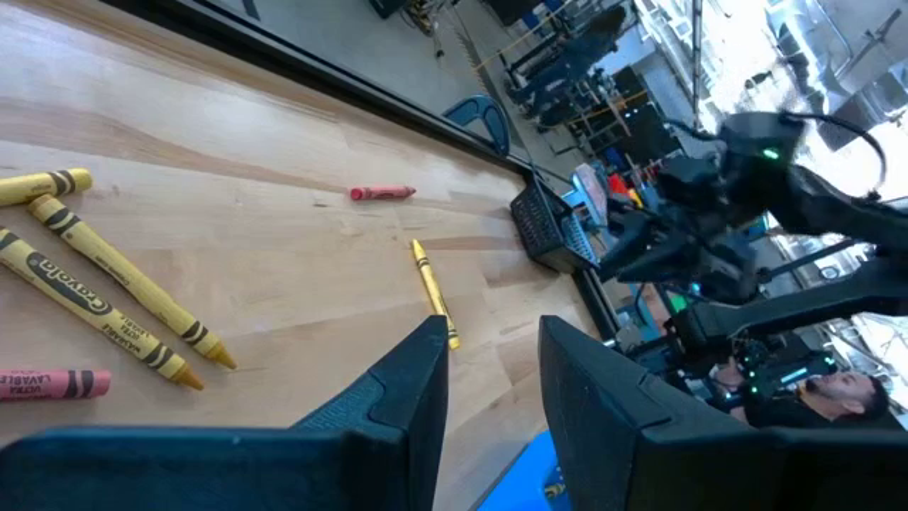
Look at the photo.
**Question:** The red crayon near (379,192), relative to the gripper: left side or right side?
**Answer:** left

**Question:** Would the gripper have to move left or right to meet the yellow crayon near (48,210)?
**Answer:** left

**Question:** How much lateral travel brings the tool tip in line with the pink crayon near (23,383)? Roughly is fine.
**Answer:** 14 centimeters left

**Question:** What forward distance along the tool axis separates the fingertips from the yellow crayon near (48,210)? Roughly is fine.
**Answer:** 6 centimeters

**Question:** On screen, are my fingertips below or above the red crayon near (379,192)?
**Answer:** below

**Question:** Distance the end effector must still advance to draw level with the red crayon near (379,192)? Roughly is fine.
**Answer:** 27 centimeters

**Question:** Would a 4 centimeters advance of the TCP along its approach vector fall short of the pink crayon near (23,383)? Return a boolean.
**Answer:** false

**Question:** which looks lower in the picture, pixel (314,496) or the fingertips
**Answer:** pixel (314,496)

